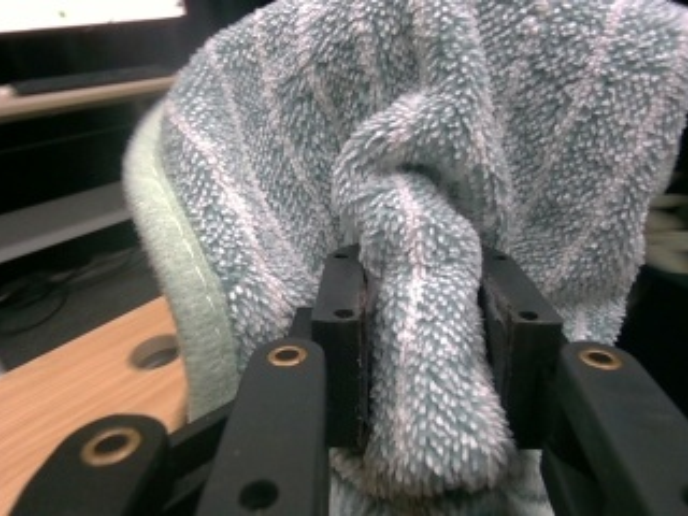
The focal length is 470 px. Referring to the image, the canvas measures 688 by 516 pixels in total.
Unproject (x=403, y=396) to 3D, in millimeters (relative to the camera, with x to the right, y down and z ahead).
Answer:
(10, 24, 80)

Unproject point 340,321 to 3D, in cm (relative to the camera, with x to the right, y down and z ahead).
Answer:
(0.0, 1.0, 7.7)

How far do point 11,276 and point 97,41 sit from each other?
3.161ft

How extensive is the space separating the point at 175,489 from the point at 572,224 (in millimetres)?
91

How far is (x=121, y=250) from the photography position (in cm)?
206.5

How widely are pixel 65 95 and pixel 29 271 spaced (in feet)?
3.04

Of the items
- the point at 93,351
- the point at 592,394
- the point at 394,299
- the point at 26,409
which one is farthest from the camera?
the point at 93,351

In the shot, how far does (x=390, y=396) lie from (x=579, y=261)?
0.05 metres

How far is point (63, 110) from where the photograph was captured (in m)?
1.30

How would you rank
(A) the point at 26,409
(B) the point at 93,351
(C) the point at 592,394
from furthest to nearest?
(B) the point at 93,351 > (A) the point at 26,409 > (C) the point at 592,394

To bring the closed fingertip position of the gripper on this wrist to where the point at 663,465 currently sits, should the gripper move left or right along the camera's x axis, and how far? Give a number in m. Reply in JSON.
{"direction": "right", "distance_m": 0.019}

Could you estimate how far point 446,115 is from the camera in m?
0.09

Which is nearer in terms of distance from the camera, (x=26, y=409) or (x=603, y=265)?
(x=603, y=265)

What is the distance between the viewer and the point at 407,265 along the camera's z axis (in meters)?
0.09

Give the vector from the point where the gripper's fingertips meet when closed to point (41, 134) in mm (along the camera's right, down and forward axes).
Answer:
(-1005, -413, 1467)

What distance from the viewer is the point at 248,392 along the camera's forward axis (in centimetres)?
6.3

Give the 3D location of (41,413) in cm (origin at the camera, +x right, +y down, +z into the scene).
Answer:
(-23.4, 12.1, 37.4)

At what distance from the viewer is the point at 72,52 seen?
1.58 m

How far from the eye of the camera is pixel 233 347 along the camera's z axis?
0.09m

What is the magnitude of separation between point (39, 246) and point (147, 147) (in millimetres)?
1823

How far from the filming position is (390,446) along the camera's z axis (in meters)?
0.08

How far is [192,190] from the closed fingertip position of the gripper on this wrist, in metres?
0.06

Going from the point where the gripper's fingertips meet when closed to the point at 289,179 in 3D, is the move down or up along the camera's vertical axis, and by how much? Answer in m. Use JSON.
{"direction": "up", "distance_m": 0.027}

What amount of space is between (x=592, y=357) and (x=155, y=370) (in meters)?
0.40

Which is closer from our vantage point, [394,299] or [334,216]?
[394,299]

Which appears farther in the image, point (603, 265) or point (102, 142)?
point (102, 142)

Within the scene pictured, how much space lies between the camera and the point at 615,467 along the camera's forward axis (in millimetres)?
50
